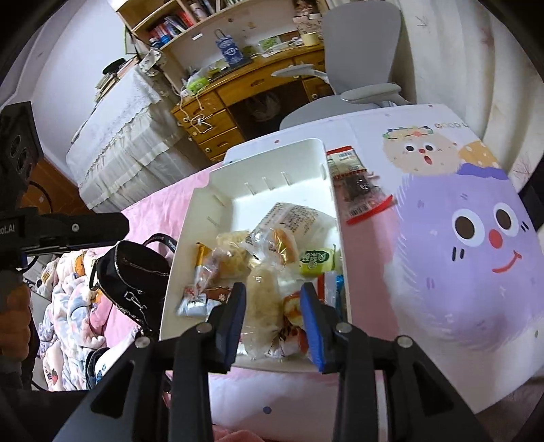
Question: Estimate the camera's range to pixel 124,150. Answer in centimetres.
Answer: approx. 119.9 cm

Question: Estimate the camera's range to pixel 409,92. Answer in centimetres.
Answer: approx. 49.8 cm

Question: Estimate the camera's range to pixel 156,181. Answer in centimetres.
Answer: approx. 146.1 cm

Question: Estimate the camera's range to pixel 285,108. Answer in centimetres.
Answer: approx. 144.3 cm

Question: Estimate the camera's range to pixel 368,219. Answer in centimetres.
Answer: approx. 29.5 cm

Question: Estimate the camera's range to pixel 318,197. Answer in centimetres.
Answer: approx. 35.2 cm

